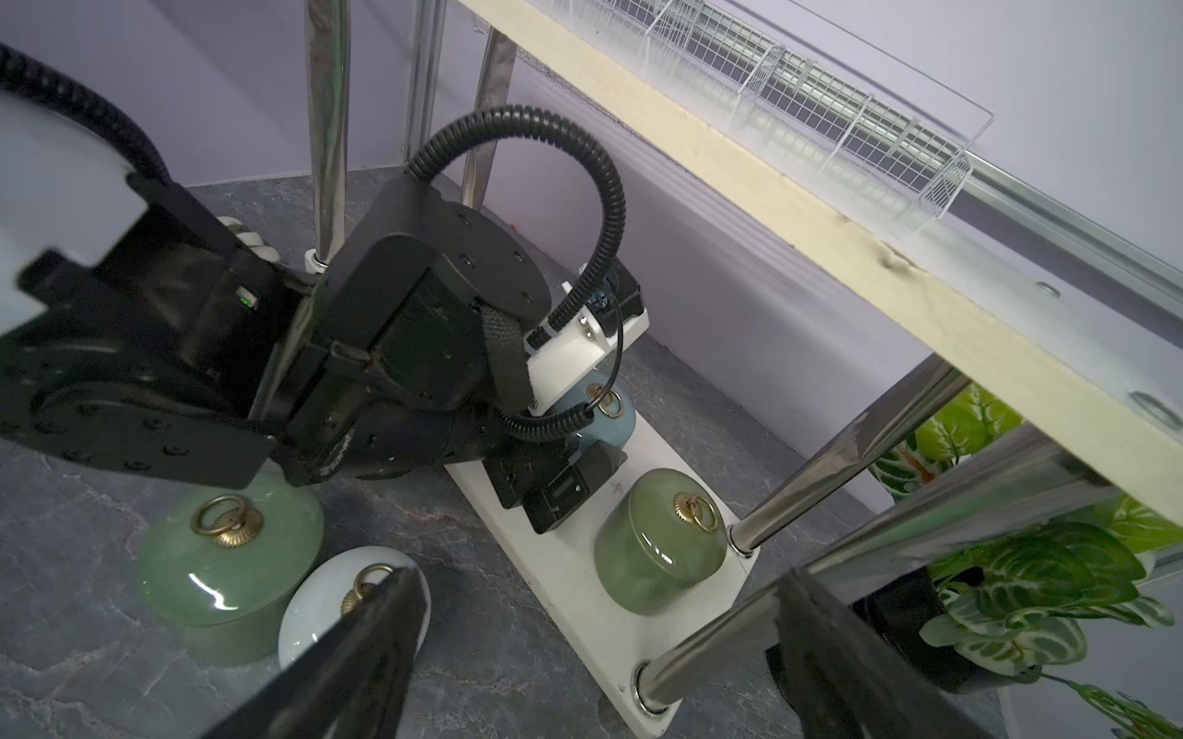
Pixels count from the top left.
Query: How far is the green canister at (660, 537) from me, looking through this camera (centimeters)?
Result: I'd say 27.5 cm.
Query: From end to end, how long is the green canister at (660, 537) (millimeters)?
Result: Looks like 101 mm.
